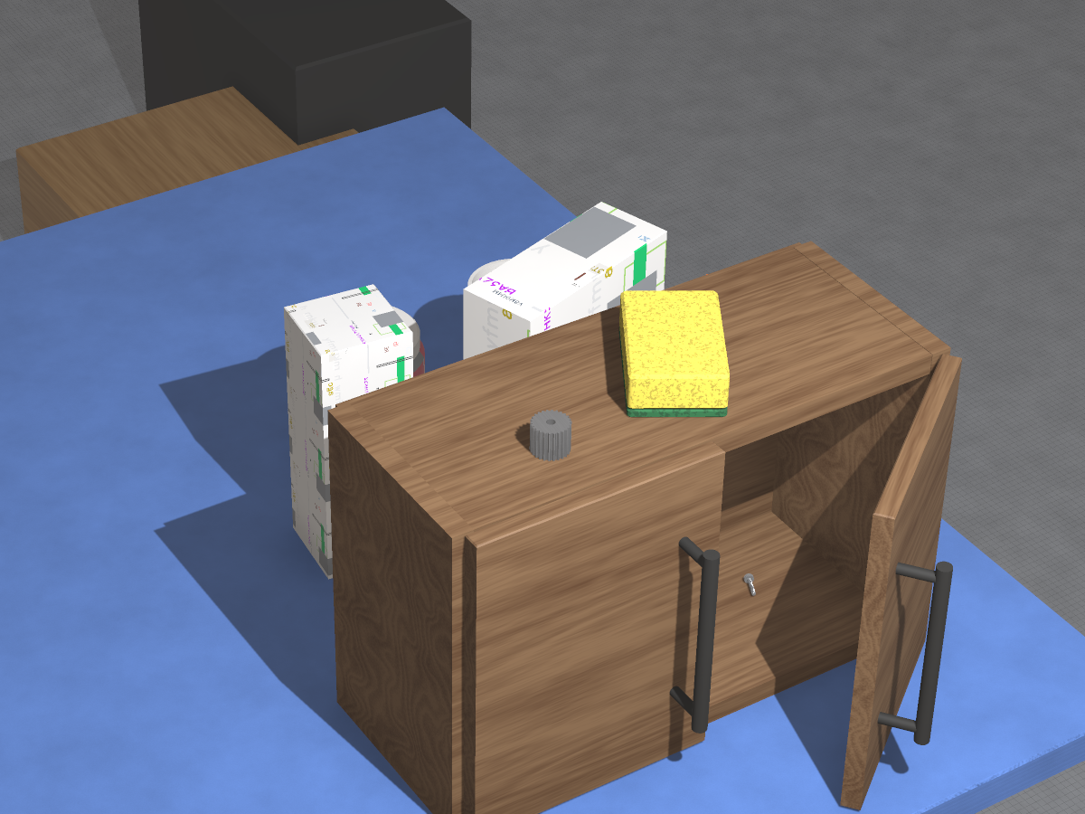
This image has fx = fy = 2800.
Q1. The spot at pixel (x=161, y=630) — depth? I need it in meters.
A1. 2.01

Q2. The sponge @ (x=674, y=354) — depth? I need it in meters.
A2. 1.81

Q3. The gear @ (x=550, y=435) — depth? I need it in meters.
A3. 1.76

